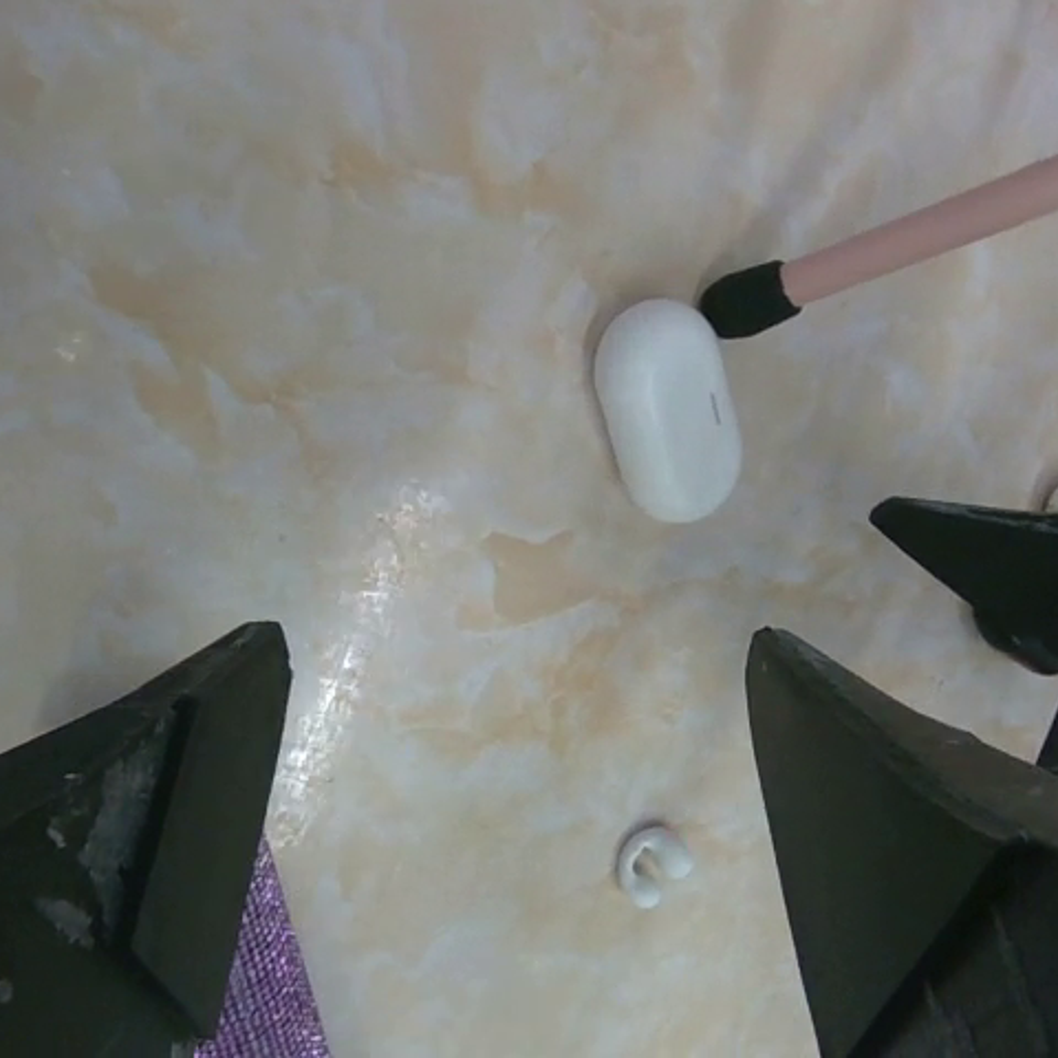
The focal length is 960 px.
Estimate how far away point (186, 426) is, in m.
0.230
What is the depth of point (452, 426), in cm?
26.4
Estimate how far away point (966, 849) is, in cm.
7.6
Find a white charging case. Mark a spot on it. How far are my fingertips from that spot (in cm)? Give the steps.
Where the fingertips would meet: pixel (509, 653), depth ~ 14.9 cm
White charging case: pixel (666, 402), depth ~ 26.9 cm
Ahead = object depth - fingertip depth = 26.9 - 14.9 = 12.0 cm
Right of the fingertips ~ 4.4 cm
Down from the fingertips ~ -5.5 cm
Straight-line distance = sqrt(ahead**2 + right**2 + down**2) = sqrt(12.0**2 + 4.4**2 + (-5.5)**2) = 13.9 cm
